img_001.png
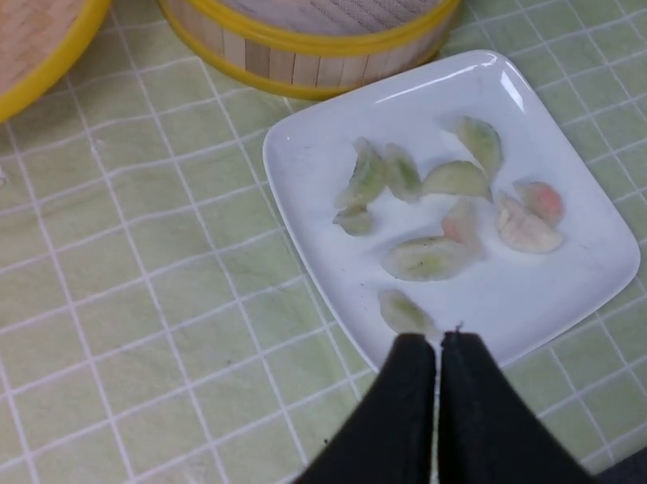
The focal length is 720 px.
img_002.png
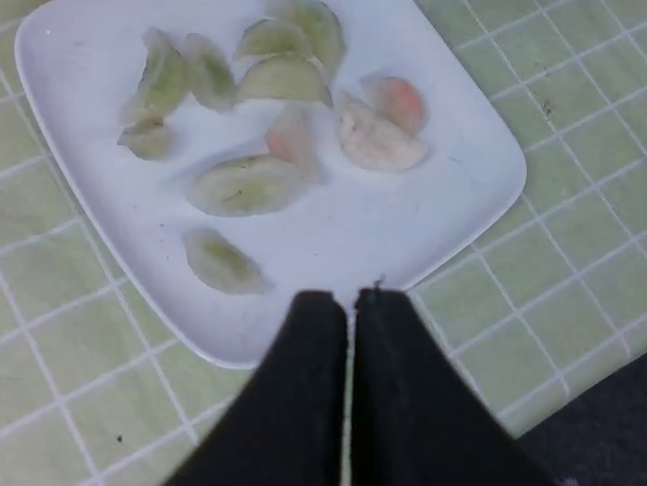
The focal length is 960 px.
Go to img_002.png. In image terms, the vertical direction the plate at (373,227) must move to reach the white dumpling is up.
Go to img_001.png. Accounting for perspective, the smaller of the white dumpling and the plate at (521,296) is the white dumpling.
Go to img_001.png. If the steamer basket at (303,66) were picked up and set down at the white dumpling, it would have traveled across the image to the right.
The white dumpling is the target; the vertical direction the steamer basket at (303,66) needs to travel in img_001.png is down.
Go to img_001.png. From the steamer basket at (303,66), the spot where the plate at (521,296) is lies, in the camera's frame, 16 centimetres to the right, 17 centimetres down and 0 centimetres back.
